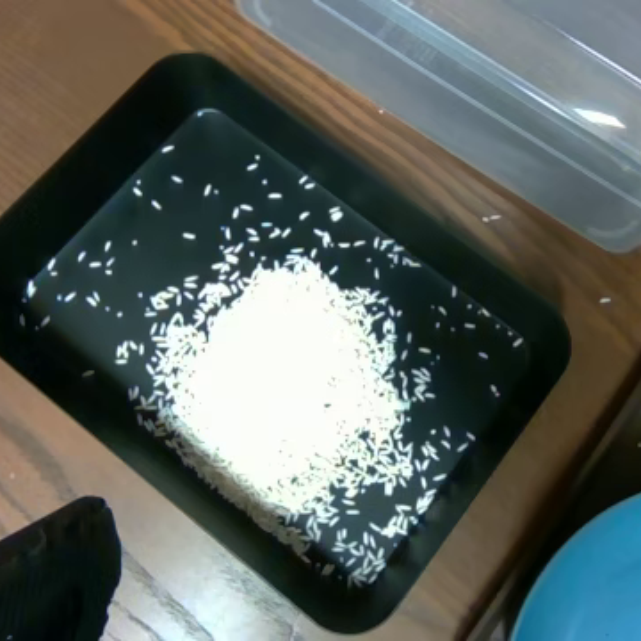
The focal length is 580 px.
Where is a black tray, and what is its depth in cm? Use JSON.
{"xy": [191, 107], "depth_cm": 34.1}
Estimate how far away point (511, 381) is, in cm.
32.2
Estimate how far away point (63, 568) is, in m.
0.08
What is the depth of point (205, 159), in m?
0.34
